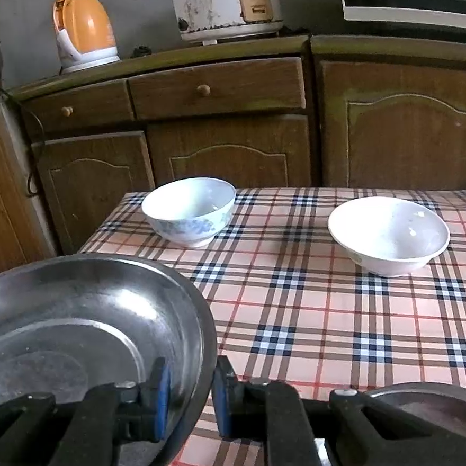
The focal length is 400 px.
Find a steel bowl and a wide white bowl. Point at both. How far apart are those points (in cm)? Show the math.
Steel bowl: pixel (64, 326), depth ~ 21.7 cm
Wide white bowl: pixel (196, 197), depth ~ 57.9 cm
Gap across the image ~ 16.5 cm
Depth gap = 57.9 - 21.7 = 36.2 cm
Distance = sqrt(gap across the image**2 + depth gap**2) = sqrt(16.5**2 + 36.2**2) = 39.8 cm
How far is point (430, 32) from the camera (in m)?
0.577
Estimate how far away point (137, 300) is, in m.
0.209
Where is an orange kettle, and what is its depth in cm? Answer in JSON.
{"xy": [81, 23], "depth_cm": 85.7}
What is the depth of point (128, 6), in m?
1.120
